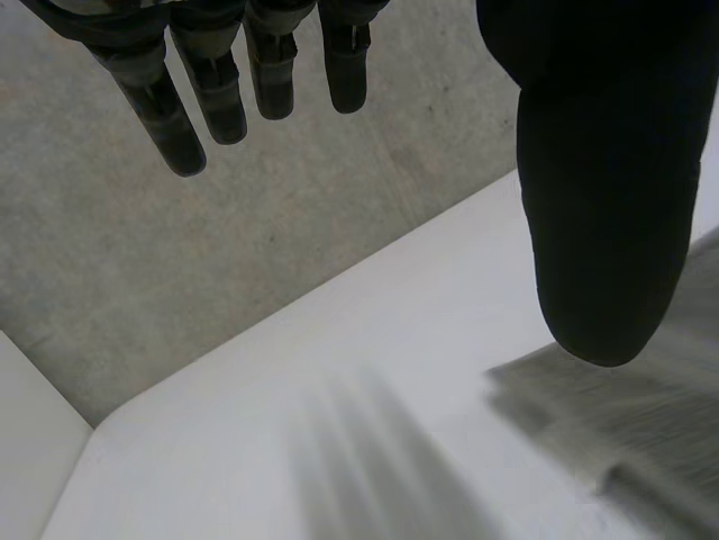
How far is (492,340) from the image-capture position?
1.310 ft

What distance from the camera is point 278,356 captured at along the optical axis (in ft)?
1.808

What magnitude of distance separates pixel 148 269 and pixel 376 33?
46.3cm

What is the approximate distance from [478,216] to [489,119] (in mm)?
180

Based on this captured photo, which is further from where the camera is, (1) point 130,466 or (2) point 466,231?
(2) point 466,231

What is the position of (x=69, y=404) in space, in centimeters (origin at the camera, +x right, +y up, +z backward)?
(-40.5, -18.1, -60.7)

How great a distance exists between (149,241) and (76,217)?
92 mm

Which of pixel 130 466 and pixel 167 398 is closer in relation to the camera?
pixel 130 466

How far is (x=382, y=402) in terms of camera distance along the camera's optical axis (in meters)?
0.397

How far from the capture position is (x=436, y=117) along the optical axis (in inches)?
26.80

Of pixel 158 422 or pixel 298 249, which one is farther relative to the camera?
pixel 298 249

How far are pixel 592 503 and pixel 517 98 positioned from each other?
642mm

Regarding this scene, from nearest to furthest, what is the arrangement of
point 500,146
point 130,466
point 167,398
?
point 130,466
point 167,398
point 500,146

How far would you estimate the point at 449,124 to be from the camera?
69.0cm

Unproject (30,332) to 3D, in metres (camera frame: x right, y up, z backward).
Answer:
(-0.442, -0.079, -0.586)

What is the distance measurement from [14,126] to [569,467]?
0.673m

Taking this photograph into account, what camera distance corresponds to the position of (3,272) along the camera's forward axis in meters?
0.561

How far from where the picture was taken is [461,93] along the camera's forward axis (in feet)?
2.242

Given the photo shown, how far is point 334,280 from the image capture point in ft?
2.211

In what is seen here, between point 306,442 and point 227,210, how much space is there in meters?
0.359

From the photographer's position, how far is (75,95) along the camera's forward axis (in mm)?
538

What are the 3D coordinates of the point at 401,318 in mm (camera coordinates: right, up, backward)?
(47, -51, -503)

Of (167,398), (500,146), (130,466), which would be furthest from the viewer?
(500,146)
